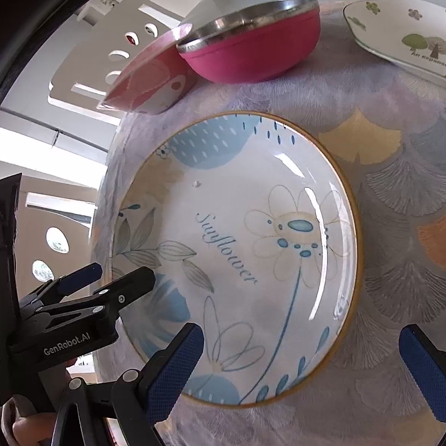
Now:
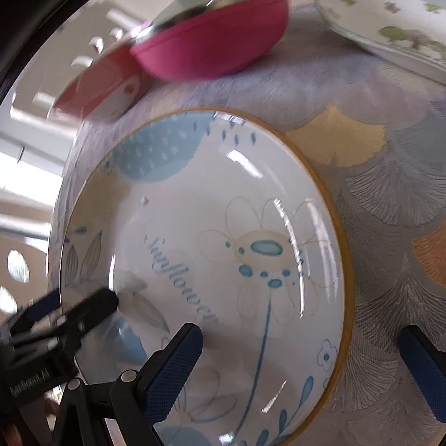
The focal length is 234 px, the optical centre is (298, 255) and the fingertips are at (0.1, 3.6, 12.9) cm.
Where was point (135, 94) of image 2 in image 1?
[181, 90]
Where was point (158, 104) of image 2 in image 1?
[206, 102]
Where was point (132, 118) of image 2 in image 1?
[181, 112]
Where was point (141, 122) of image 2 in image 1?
[192, 117]
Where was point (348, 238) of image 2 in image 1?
[365, 221]
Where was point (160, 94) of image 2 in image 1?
[206, 92]
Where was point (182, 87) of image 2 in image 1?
[227, 88]
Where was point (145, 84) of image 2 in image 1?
[190, 81]
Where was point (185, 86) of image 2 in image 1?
[230, 87]
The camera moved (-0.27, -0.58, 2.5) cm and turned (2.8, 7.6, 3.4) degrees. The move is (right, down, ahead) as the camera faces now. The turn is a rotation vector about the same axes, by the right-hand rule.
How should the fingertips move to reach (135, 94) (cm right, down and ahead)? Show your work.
Match in image 1: (181, 90)
Lens distortion: too large to triangulate
Estimated depth ~ 12.2 cm
Right of the camera ~ -13.5 cm
Down from the camera ~ -13.4 cm
From the fingertips = (right, down, depth) - fingertips = (-13.5, -13.4, 12.2) - (0.1, 3.6, 12.9) = (-13.6, -17.0, -0.7) cm
Between the fingers? no
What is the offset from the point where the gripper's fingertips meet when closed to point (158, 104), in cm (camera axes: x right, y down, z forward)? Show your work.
Match in image 1: (206, 102)
Lens distortion: too large to triangulate
Estimated depth ~ 11.4 cm
Right of the camera ~ -9.6 cm
Down from the camera ~ -10.4 cm
From the fingertips = (right, down, depth) - fingertips = (-9.6, -10.4, 11.4) - (0.1, 3.6, 12.9) = (-9.7, -14.0, -1.5) cm
Between the fingers? no
